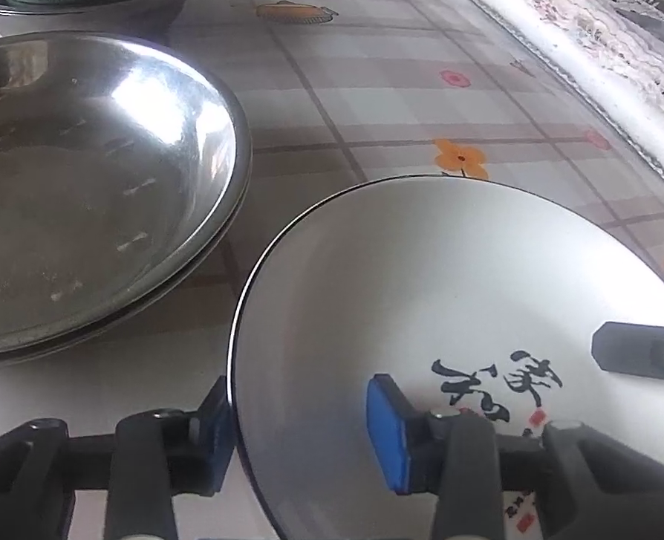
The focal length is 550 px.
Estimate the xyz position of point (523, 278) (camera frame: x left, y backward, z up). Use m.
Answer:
(-0.072, -0.201, -0.003)

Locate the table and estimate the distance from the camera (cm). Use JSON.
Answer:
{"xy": [412, 87], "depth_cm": 34.0}

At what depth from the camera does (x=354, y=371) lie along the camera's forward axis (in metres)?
0.170

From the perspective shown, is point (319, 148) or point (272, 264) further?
point (319, 148)

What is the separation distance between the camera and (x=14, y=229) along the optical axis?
0.200m

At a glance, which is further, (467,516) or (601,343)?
(601,343)

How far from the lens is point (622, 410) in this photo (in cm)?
17.1

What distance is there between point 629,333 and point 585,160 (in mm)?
193

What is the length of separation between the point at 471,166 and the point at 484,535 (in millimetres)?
252

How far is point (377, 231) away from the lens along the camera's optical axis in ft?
0.632

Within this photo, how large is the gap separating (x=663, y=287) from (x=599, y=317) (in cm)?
2.9

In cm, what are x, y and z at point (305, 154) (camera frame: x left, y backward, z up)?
(1.3, -26.9, 5.7)

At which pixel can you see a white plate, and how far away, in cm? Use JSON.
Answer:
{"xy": [448, 288], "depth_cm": 19.6}

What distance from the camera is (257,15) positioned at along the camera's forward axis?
14.93 inches

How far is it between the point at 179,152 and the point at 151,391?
0.111 metres

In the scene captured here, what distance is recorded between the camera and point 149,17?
289 millimetres

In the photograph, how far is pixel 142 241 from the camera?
20.8 cm

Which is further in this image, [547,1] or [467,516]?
[547,1]

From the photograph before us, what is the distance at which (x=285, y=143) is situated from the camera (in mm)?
272
